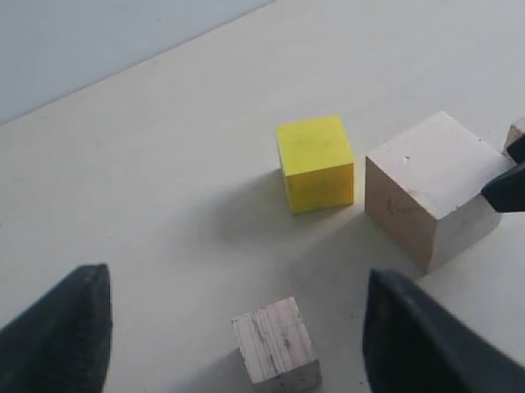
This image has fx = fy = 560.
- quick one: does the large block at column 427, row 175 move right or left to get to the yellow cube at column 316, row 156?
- left
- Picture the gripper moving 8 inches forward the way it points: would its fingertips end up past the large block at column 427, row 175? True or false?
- false
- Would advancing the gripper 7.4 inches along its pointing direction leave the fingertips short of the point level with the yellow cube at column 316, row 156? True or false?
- true
